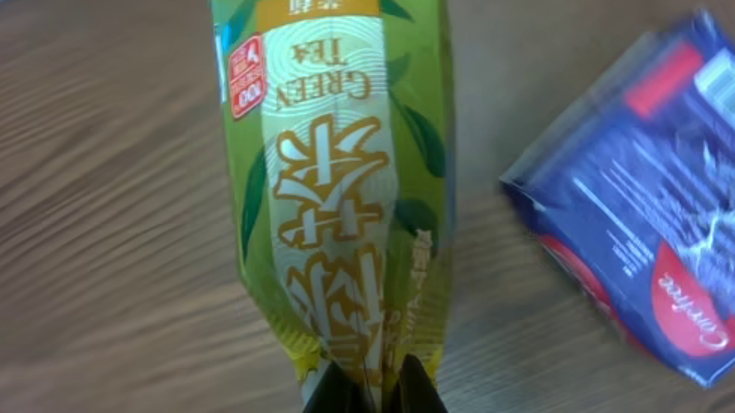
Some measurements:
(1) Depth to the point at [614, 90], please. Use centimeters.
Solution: 23 centimeters
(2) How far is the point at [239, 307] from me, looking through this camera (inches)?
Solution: 12 inches
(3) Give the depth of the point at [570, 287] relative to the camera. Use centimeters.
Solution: 28 centimeters
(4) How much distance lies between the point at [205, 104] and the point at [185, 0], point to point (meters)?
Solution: 0.06 meters
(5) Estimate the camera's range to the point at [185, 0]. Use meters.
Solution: 0.29 meters
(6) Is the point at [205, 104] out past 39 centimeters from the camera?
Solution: no
